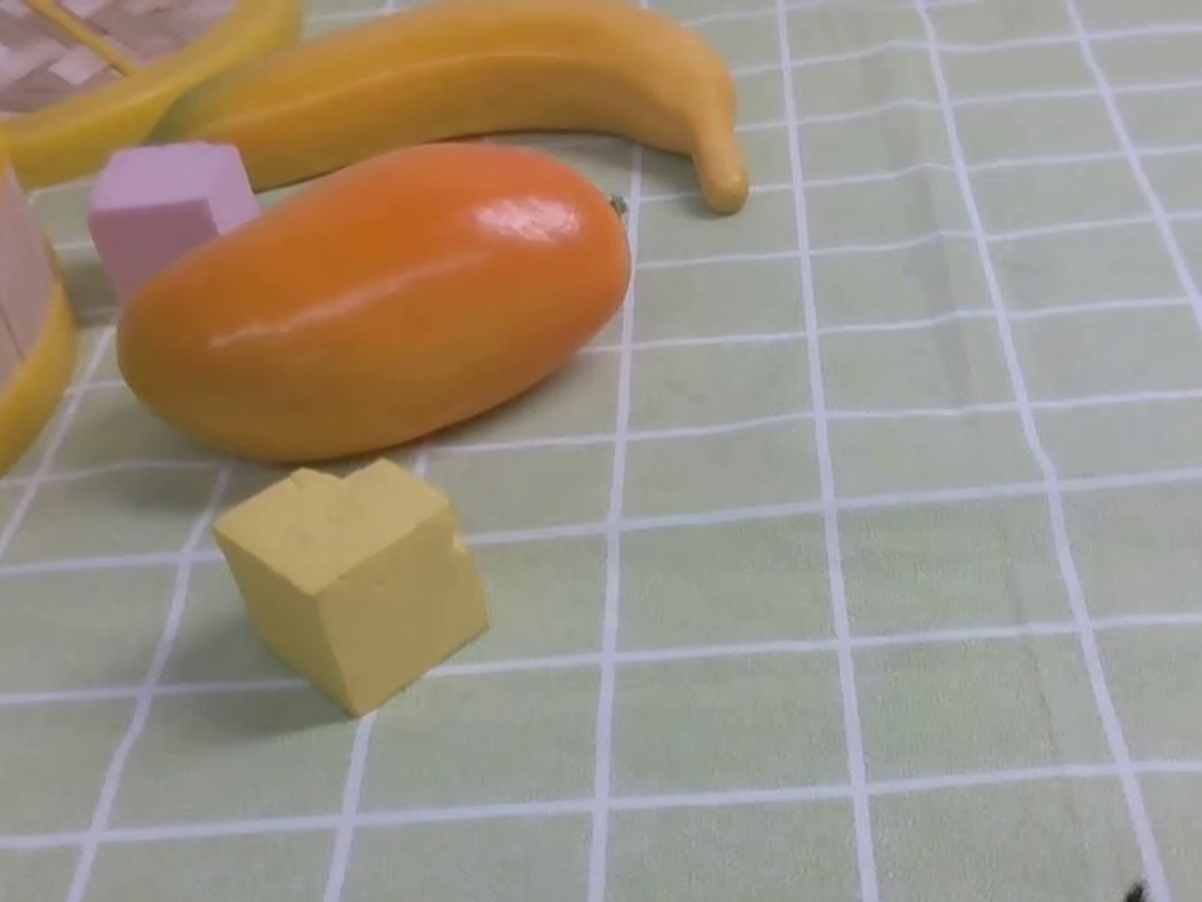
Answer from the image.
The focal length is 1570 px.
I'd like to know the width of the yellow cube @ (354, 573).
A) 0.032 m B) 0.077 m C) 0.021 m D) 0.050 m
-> D)
